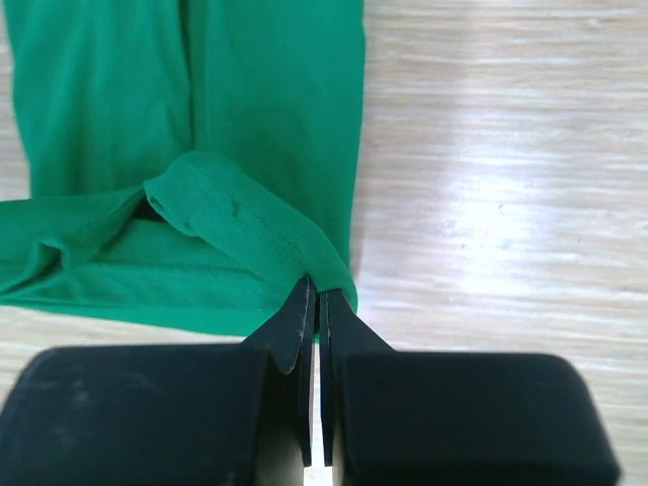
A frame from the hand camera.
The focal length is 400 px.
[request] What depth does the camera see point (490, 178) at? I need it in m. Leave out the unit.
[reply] 0.23
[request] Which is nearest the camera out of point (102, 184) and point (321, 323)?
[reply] point (321, 323)
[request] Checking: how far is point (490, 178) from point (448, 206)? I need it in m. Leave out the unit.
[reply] 0.03
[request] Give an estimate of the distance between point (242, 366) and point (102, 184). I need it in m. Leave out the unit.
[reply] 0.26
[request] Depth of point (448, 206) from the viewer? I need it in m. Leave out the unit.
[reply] 0.24
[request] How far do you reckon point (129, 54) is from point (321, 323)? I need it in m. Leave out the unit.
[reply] 0.21
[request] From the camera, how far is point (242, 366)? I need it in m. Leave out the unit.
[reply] 0.04
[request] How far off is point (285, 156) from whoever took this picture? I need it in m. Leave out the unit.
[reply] 0.23
